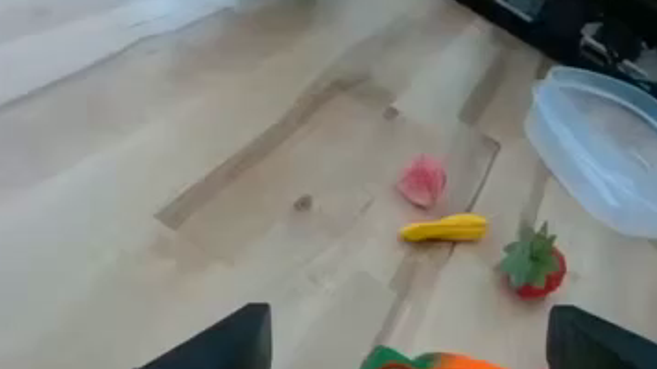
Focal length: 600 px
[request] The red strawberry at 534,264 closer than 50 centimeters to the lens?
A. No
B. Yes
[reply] B
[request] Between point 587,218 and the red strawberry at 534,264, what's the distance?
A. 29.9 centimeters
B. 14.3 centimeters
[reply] B
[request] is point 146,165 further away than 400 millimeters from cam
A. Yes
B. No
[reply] B
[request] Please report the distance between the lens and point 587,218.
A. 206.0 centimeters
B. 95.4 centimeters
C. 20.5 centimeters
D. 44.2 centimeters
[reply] D
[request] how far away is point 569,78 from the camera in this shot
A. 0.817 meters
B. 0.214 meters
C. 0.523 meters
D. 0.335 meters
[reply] C
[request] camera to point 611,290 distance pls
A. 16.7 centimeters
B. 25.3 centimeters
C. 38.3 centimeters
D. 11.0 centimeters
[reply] C
